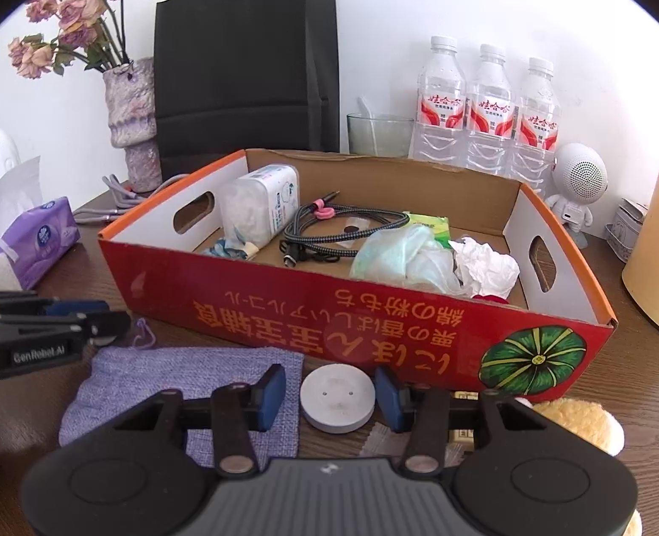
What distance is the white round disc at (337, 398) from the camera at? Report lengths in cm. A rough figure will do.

15 cm

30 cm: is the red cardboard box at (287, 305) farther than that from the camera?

No

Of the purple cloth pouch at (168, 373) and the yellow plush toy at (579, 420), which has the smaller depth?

The yellow plush toy

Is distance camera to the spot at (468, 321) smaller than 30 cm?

Yes

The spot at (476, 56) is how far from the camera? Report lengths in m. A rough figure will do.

0.30 m

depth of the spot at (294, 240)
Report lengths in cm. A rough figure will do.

27 cm

